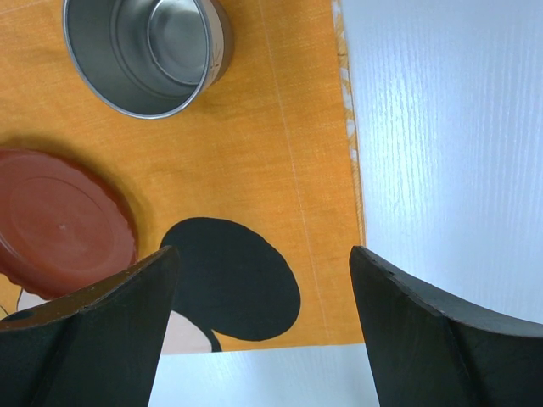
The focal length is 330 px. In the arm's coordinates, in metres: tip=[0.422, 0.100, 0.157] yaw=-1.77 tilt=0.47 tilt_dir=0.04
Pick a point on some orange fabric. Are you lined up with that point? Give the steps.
Orange fabric: pixel (255, 156)
Where the gripper would land: (285, 164)
Gap right in the image ≈ -0.025 m
Gap up in the image ≈ 0.006 m
Image right, in the arm's axes = (cos(yaw), sin(yaw)) = (cos(-1.77), sin(-1.77)) = (-0.198, -0.980)
Image up, in the arm's axes = (-sin(yaw), cos(yaw)) = (0.980, -0.198)
Move = gap right · image right + gap up · image up = -0.025 · (-0.198, -0.980) + 0.006 · (0.980, -0.198) = (0.011, 0.023) m
Target = tip + move = (0.422, 0.100) + (0.011, 0.023) = (0.433, 0.123) m
Length of the move = √(0.011² + 0.023²) = 0.025 m
Lined up (within 0.02 m)? 0.025 ≥ 0.02, so no
